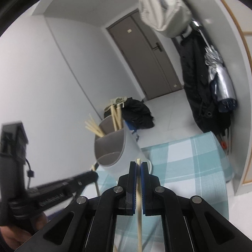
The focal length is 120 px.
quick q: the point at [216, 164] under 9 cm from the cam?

no

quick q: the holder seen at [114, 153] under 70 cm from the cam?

yes

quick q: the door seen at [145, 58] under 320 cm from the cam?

yes

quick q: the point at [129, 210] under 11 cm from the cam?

yes

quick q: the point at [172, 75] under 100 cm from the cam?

no

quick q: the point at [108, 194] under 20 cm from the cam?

yes

